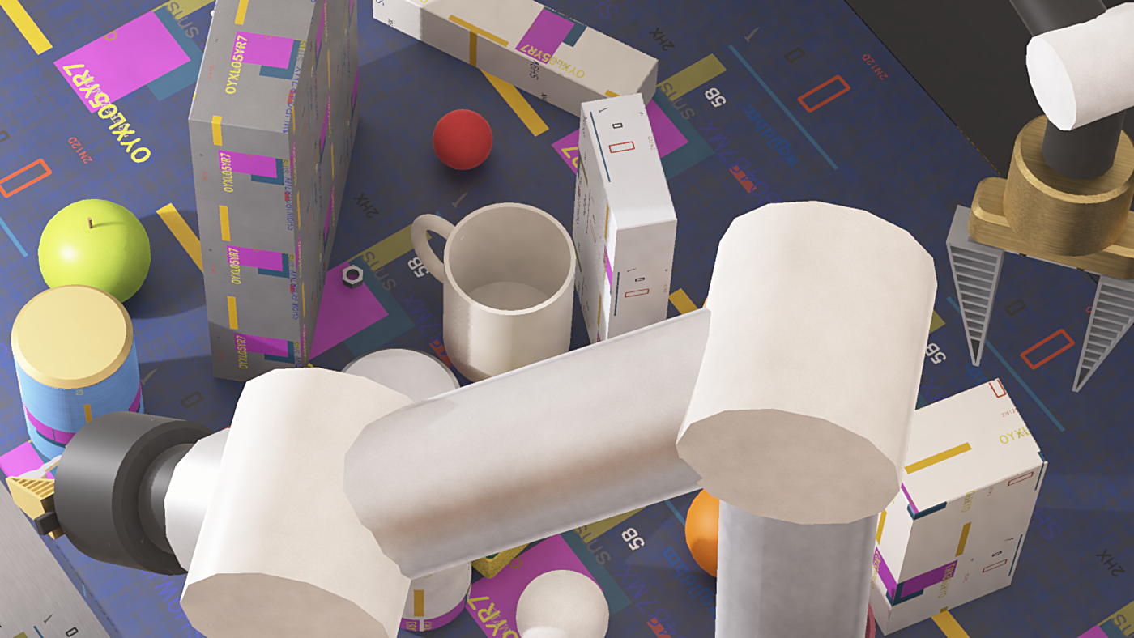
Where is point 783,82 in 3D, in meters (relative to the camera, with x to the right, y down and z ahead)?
(0.147, -0.160, 2.472)

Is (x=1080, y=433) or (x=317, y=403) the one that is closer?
(x=317, y=403)

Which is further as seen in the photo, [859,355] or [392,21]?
[392,21]

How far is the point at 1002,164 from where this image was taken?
2703mm

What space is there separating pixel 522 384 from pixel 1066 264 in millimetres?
515

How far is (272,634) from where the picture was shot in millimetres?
1727

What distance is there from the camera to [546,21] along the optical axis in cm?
244.3

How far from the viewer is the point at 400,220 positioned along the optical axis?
94.72 inches

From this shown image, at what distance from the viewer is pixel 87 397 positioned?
7.294 ft

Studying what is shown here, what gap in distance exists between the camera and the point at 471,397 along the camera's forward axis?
66.93 inches

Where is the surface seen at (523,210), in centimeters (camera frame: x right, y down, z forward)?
(-2.7, -6.8, 230.4)

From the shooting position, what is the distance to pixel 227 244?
2.197 meters

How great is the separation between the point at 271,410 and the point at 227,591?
90 millimetres

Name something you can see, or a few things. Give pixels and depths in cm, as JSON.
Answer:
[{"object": "mug", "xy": [501, 287], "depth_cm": 237.8}, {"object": "box", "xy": [956, 508], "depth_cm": 214.2}]

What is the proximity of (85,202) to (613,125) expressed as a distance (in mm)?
358

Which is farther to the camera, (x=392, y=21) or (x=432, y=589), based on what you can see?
(x=392, y=21)

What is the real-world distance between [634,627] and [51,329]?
402mm

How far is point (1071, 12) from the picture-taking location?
1.993 meters
